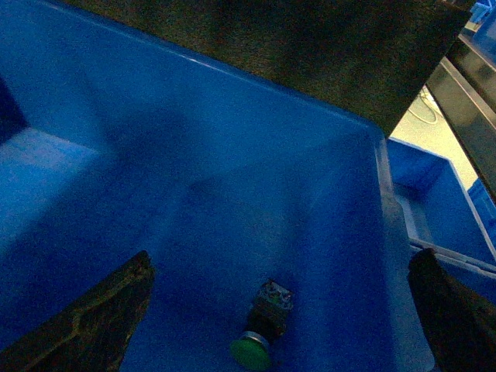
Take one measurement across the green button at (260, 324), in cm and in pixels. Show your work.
Physical size: about 3.6 cm
Edges: (247, 318), (282, 335)
Size in the image = sqrt((282 - 247)^2 + (335 - 318)^2) = 39 px
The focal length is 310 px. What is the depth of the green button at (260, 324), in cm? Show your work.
Distance from the camera = focal length * physical size / size in the image = 310 * 3.6 / 39 = 28.6 cm
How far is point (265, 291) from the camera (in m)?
0.297
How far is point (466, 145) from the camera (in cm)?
45.1
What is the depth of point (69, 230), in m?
0.317
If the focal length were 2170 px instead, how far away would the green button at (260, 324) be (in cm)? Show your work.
Distance from the camera = focal length * physical size / size in the image = 2170 * 3.6 / 39 = 200.3 cm
